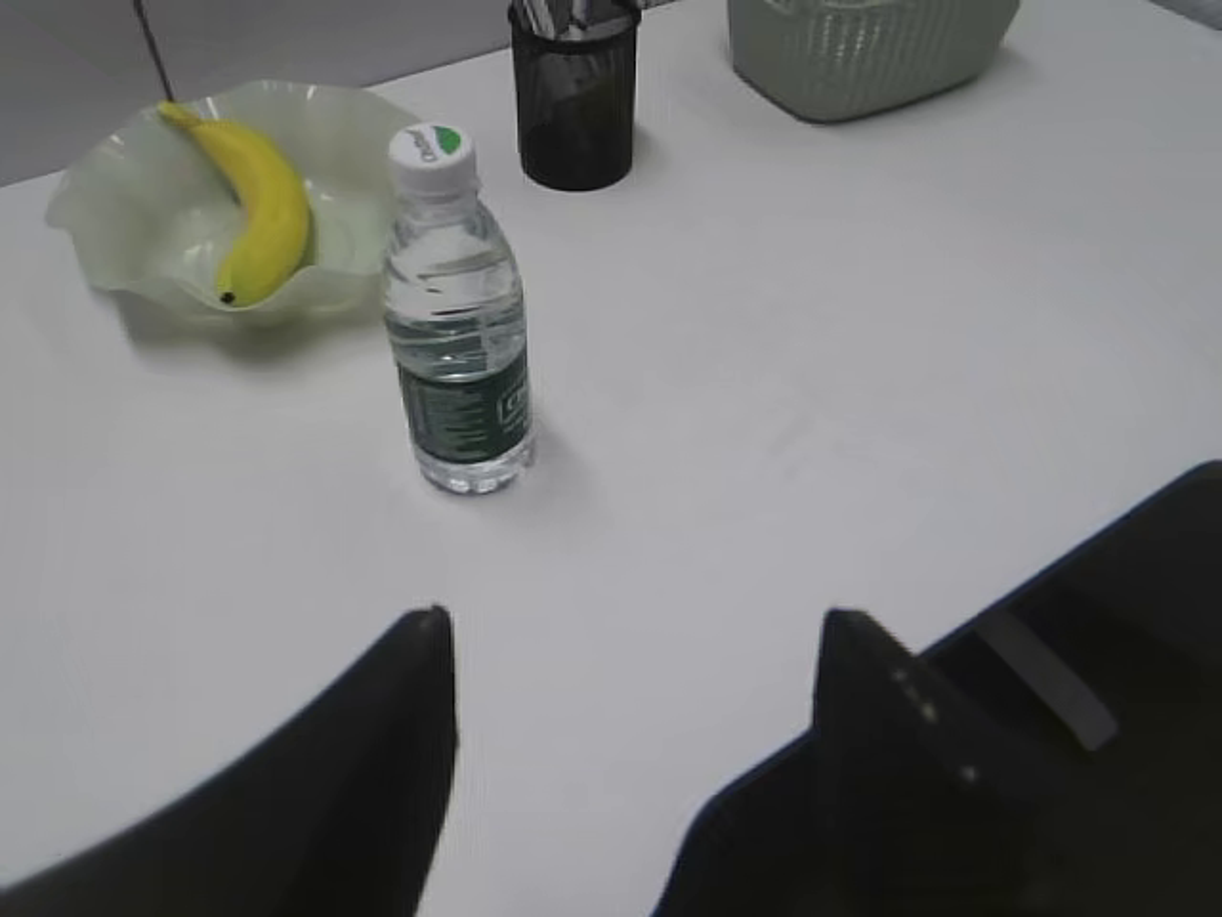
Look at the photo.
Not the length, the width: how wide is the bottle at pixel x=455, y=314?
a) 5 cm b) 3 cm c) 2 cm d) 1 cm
a) 5 cm
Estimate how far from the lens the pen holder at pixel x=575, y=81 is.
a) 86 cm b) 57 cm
b) 57 cm
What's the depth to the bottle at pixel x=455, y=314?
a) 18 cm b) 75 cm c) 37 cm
c) 37 cm
